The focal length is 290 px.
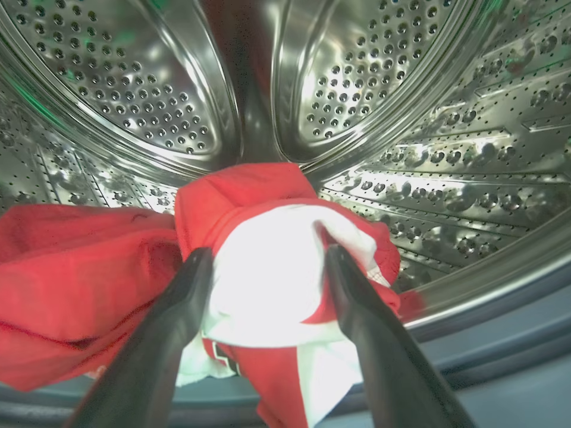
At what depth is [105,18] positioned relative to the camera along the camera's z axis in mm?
264

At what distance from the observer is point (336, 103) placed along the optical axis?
1.123 feet

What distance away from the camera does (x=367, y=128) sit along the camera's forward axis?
1.148 feet

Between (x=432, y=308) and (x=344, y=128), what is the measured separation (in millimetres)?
277

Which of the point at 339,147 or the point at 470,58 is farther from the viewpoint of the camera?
the point at 339,147

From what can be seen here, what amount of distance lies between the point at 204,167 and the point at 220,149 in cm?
3.1

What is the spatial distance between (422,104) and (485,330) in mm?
272

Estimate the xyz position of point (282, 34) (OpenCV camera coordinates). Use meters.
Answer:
(-0.003, -0.173, 0.285)

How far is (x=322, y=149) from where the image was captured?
367mm

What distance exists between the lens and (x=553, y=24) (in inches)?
8.99

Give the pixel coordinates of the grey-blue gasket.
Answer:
[541,308]

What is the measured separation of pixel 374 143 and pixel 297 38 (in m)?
0.140

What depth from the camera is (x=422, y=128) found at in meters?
0.313

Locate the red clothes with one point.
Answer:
[54,286]

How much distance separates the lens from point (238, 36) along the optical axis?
28.6 centimetres

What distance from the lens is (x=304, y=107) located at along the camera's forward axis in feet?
1.114

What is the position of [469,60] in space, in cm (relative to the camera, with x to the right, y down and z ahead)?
(17.4, -14.5, 28.4)
